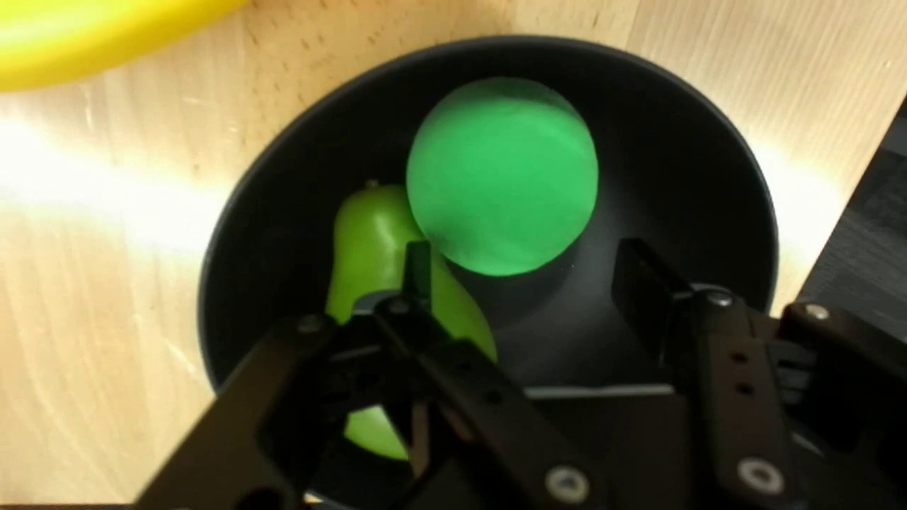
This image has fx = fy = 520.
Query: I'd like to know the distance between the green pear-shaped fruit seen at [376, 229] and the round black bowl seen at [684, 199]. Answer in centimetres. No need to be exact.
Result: 10 cm
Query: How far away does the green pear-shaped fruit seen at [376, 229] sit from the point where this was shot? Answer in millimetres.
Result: 168 mm
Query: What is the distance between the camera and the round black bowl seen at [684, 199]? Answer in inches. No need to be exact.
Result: 7 in
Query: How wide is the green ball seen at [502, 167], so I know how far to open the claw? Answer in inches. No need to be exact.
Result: 2 in
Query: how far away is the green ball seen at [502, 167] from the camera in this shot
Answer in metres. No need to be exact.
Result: 0.15 m
